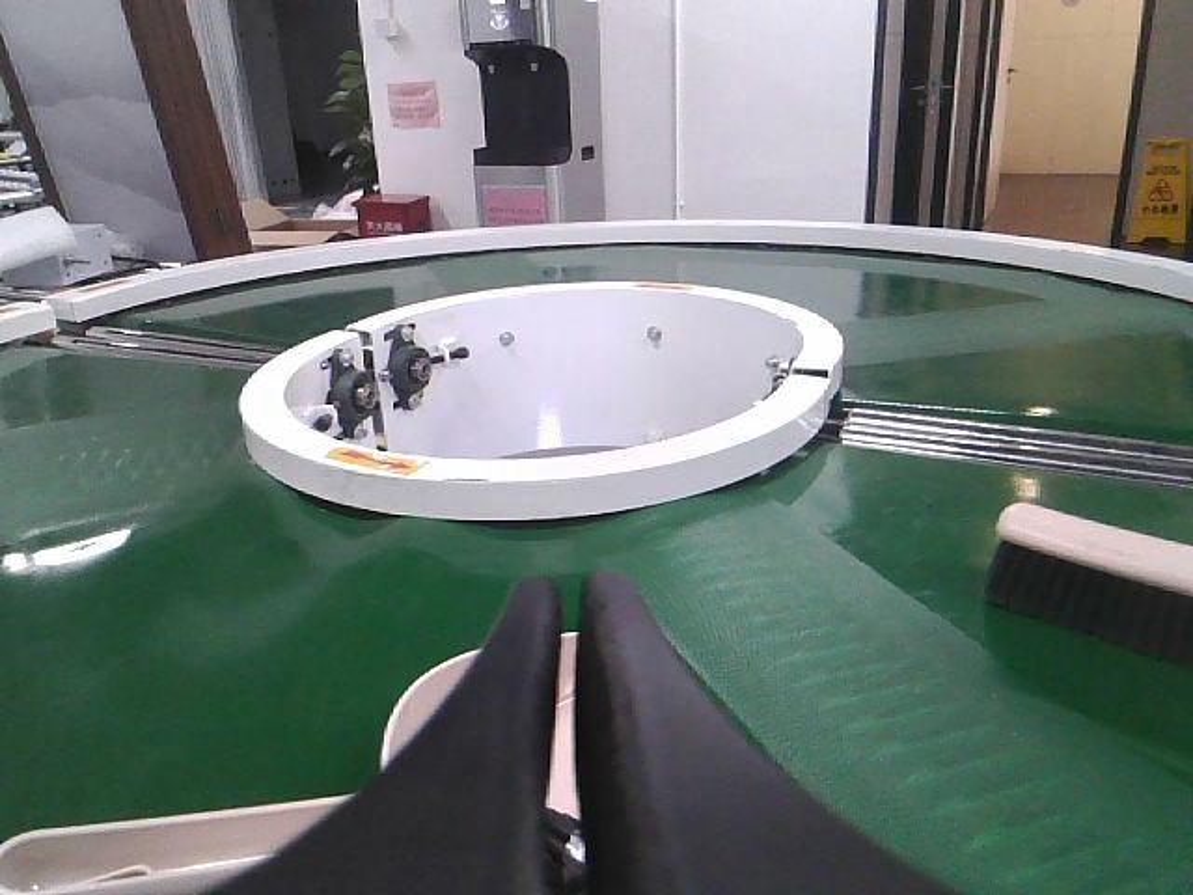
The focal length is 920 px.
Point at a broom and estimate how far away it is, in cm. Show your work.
Position in the image: (1091, 580)
Edges: (1084, 632), (1112, 525)
Span in the image = sqrt((1112 - 1084)^2 + (632 - 525)^2) = 111 px
Real span ≈ 6.1 cm
Distance = focal length * real span / span in the image = 920 * 6.1 / 111 = 50.6 cm
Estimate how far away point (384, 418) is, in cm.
109.4
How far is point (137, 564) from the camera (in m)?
0.638
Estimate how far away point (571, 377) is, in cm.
122.4
